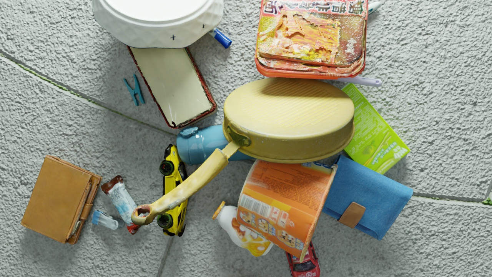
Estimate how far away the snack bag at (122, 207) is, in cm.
61.9
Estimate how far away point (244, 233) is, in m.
0.564
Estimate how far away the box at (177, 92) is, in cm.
58.4
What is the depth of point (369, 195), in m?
0.568
